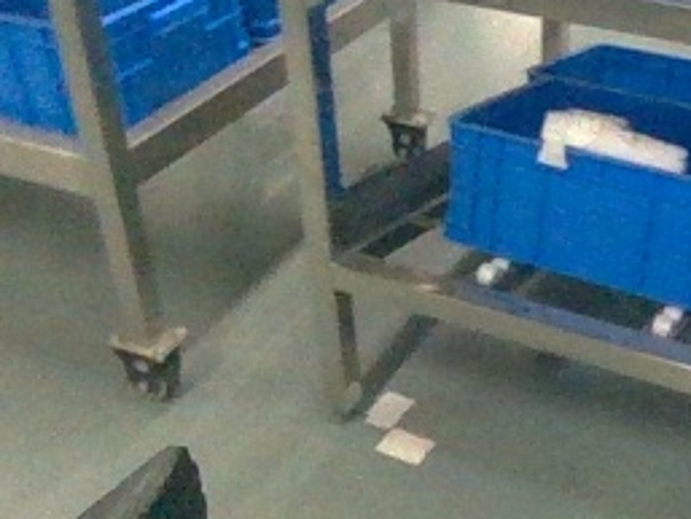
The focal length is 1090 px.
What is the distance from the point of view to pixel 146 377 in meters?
1.579

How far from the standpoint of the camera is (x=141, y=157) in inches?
56.86

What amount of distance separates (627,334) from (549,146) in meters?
0.238

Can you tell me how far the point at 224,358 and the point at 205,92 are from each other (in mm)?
399

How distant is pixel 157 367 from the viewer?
1.555 m

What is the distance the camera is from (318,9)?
3.998 ft

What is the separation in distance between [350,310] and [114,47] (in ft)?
1.442

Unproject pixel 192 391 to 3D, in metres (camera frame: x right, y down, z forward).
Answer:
(-0.209, 0.187, 1.621)

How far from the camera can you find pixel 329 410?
1553 millimetres

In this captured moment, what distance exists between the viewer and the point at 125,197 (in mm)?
1438

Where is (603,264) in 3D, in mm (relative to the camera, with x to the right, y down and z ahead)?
(309, 8, 1280)

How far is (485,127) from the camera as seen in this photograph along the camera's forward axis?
4.298 feet

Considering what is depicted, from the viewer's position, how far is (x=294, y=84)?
49.65 inches

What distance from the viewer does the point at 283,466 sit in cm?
146.9

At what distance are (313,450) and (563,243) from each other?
44.7 centimetres

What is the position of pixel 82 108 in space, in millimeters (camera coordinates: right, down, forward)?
(-306, -181, 1369)
